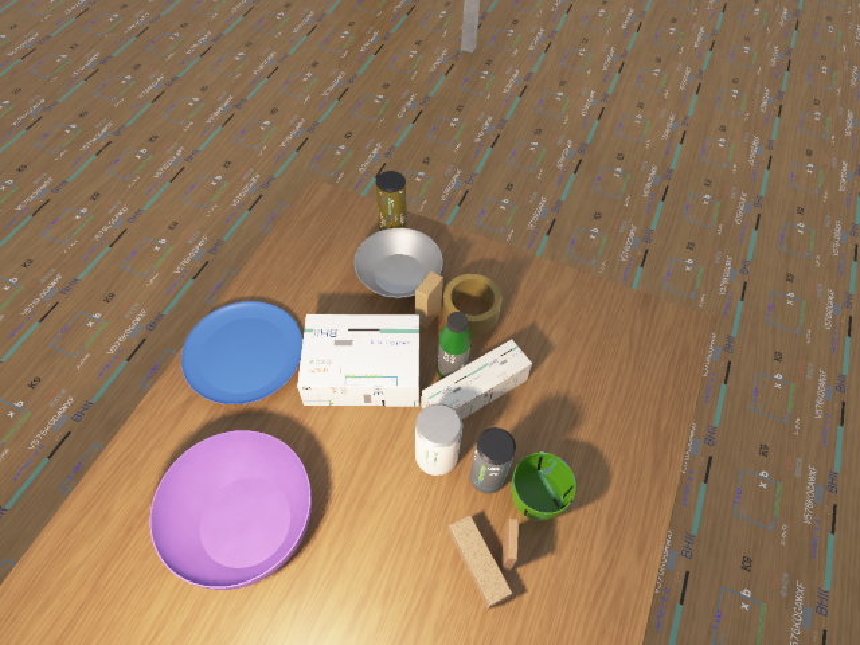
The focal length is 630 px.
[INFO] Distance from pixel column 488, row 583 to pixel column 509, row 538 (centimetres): 7.1
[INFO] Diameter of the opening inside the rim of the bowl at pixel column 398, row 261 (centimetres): 15.5
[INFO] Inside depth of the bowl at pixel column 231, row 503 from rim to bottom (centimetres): 8.4
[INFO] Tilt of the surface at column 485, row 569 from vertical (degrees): 90
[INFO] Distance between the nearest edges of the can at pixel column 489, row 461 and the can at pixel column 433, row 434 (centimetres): 2.4
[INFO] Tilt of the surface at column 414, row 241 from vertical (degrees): 41
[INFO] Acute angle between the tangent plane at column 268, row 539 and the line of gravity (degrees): 90
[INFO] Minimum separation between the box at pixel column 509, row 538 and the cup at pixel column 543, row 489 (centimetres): 2.5
